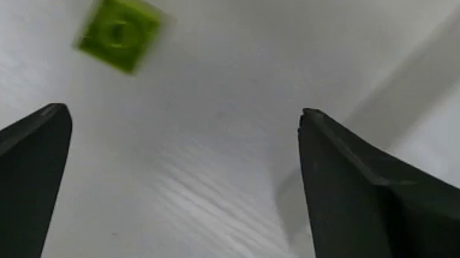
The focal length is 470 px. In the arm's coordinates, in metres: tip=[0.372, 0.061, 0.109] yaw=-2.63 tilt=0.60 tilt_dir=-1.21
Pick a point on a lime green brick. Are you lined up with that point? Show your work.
Lime green brick: pixel (121, 29)
Where the gripper would land if lowered straight down: (168, 41)
Gap right in the picture ~ -0.021 m
Gap up in the picture ~ 0.011 m
Picture right, in the arm's axes = (cos(yaw), sin(yaw)) = (cos(-2.63), sin(-2.63)) = (-0.872, -0.490)
Picture up, in the arm's axes = (-sin(yaw), cos(yaw)) = (0.490, -0.872)
Move = gap right * picture right + gap up * picture up = -0.021 * (-0.872, -0.490) + 0.011 * (0.490, -0.872) = (0.024, 0.001) m
Goal = tip + move = (0.372, 0.061) + (0.024, 0.001) = (0.396, 0.062) m
Length of the move = sqrt(0.024**2 + 0.001**2) = 0.024 m
Lined up (within 0.02 m)? 0.024 >= 0.02, so no
